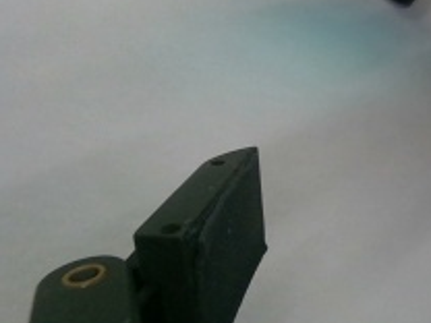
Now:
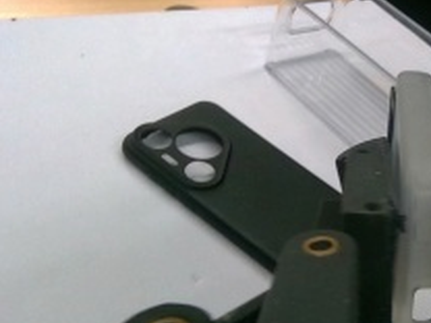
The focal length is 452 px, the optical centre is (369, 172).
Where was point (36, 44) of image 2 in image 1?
out of view
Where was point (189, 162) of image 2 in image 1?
out of view
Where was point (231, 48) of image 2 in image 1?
out of view
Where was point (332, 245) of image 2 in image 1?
on the gripper
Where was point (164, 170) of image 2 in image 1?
out of view
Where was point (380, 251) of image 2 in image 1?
on the gripper
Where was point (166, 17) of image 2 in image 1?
out of view
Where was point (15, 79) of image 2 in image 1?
out of view
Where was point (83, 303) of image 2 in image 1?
out of view
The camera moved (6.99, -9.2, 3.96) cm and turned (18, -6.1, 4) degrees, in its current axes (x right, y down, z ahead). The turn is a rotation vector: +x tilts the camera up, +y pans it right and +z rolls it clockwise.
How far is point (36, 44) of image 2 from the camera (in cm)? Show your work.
Same point in image 1: out of view, so can't triangulate
Depth by eye ≈ 31.1 cm
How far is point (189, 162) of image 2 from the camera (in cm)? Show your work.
Same point in image 1: out of view, so can't triangulate
Depth by eye ≈ 27.4 cm
